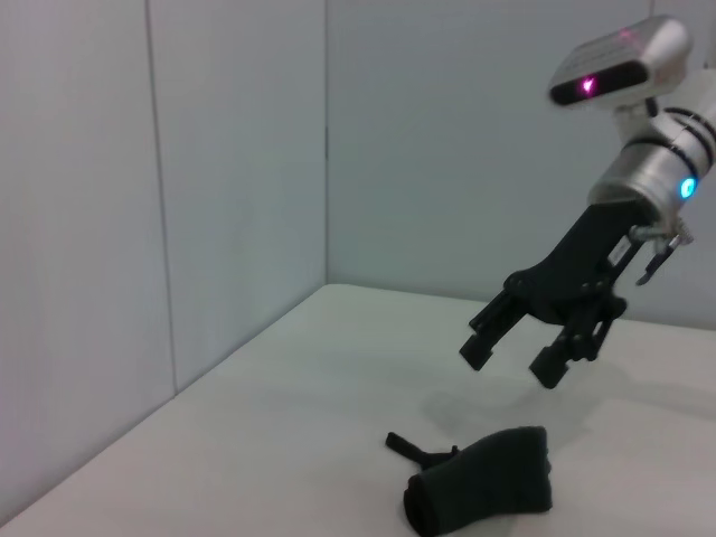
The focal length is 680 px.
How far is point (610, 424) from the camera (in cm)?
63.2
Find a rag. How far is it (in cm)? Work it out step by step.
Location: (483, 492)
Edges: (407, 485), (548, 478)
Apparent span = sqrt((548 - 407)^2 + (485 - 478)^2) = 141 px
Physical span: about 10.6 cm
Depth = focal length * physical span / apparent span = 680 * 10.6 / 141 = 51.1 cm
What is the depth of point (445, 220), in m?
0.933
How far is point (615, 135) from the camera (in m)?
0.833
